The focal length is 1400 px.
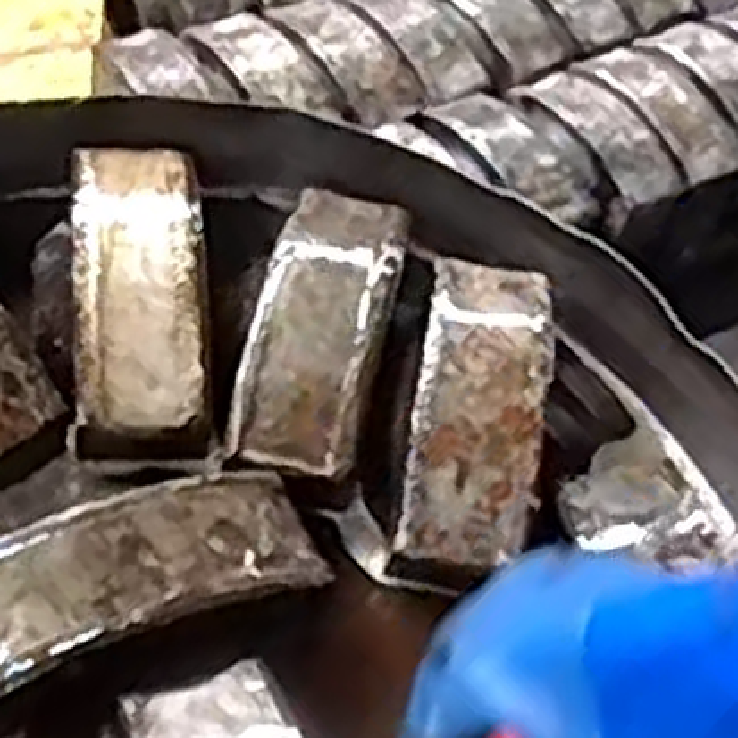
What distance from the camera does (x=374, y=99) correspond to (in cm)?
108.6

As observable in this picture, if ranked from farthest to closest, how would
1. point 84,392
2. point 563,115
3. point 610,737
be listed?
point 563,115
point 84,392
point 610,737

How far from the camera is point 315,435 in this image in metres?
0.617

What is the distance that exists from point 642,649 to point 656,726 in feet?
0.073

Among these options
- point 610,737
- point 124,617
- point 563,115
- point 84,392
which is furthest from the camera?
point 563,115

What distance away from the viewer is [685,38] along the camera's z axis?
116.8 cm

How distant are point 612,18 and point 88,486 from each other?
2.395ft

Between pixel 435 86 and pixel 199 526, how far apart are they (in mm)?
623

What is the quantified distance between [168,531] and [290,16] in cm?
67.2

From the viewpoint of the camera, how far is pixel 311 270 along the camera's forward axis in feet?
2.134

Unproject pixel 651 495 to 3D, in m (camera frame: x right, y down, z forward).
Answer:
(0.122, 0.055, 0.611)

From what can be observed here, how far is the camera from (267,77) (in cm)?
107.0

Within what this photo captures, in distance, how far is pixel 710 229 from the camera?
1143 mm

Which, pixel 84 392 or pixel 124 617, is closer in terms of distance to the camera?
pixel 124 617

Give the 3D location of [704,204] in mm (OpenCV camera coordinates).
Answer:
(271, -133, 1137)

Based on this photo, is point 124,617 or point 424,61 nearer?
point 124,617

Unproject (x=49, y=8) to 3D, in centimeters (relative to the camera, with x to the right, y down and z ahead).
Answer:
(-31.6, -35.7, 136.3)

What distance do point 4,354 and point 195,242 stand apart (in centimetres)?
10.4

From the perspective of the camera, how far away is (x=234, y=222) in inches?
30.01

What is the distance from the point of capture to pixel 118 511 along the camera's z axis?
0.563 m

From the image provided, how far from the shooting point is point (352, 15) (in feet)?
3.706

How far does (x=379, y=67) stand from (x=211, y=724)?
687 millimetres
